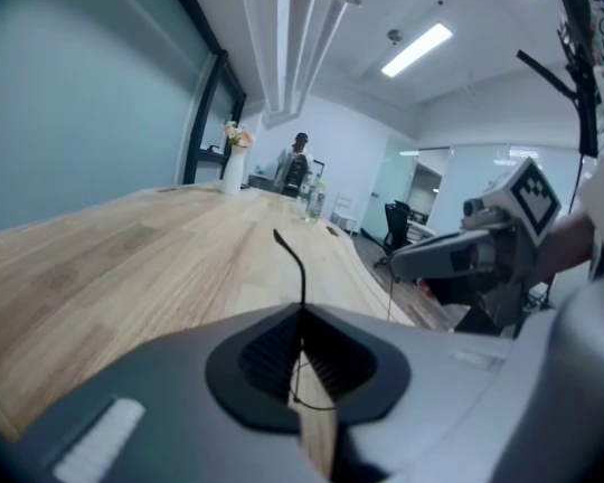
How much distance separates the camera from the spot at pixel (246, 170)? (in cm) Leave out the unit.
224.7
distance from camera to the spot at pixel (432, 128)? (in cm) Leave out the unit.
279.3
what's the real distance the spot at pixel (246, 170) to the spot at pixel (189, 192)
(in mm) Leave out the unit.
1842
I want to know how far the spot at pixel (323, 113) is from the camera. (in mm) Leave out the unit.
2903
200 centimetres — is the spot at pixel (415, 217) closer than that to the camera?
No.
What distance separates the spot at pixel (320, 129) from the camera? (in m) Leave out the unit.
3.021
